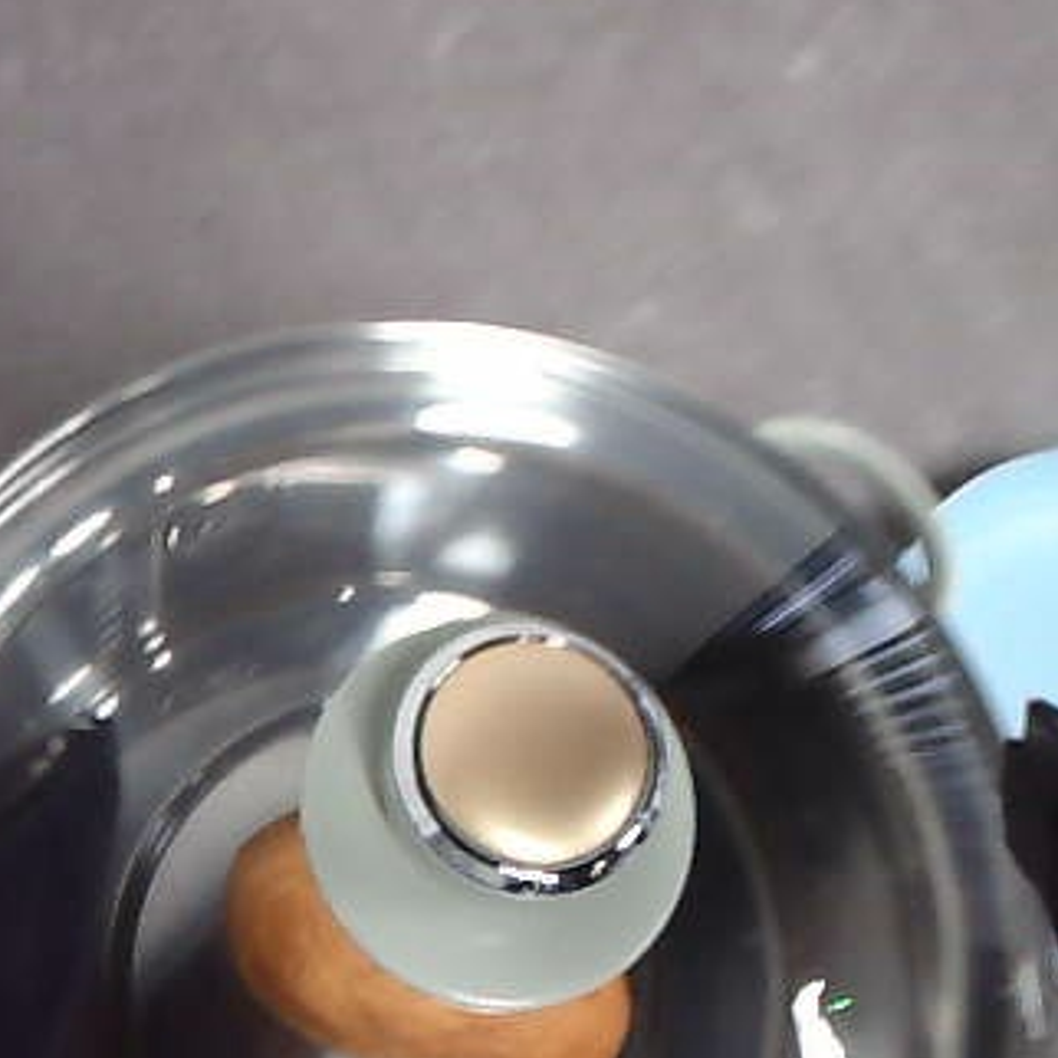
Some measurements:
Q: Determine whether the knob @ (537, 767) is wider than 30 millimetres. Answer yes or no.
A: Yes.
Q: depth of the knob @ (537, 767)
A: 247 millimetres.
